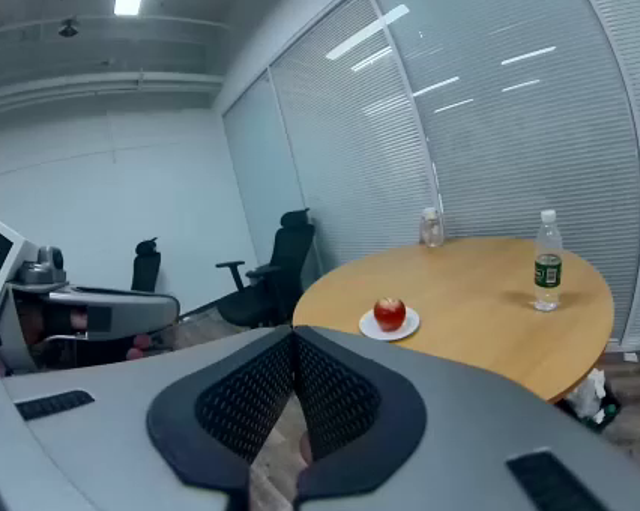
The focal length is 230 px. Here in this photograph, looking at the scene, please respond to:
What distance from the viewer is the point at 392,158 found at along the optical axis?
1193 millimetres

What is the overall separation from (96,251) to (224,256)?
4.446ft

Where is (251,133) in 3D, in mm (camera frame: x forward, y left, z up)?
(1929, 657, 1179)

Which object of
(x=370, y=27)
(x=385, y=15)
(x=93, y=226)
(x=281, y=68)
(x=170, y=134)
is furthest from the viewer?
(x=170, y=134)

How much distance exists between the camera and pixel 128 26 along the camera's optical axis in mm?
1059

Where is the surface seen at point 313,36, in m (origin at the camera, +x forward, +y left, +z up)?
(1.135, 0.011, 1.495)

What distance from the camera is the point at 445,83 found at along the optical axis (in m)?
0.839

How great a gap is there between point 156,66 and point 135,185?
143.1cm

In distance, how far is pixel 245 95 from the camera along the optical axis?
1796mm

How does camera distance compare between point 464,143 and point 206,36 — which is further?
point 206,36

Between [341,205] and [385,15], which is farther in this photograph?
[341,205]

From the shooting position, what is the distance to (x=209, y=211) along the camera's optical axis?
228.5 centimetres

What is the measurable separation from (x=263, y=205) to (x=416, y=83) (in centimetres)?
170.0

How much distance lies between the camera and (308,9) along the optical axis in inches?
40.61

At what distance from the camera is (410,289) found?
0.685 meters

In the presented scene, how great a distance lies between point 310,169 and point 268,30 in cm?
128.8

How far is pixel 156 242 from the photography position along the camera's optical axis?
200.6 centimetres

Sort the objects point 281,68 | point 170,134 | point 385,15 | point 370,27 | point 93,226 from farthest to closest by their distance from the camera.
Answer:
1. point 170,134
2. point 93,226
3. point 281,68
4. point 370,27
5. point 385,15

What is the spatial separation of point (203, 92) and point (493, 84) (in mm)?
2895

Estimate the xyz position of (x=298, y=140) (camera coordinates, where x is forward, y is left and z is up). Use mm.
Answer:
(1596, 158, 881)

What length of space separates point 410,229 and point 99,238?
2.719m

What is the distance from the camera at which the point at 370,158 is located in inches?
50.47

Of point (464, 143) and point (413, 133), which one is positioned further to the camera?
point (413, 133)
